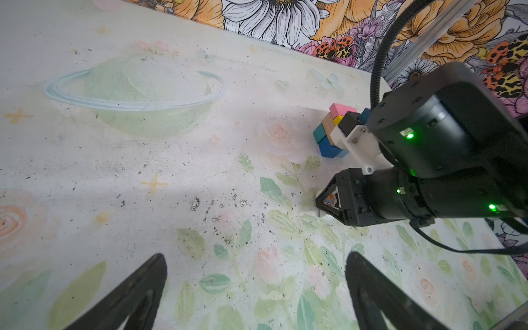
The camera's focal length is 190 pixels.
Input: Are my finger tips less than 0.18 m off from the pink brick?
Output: no
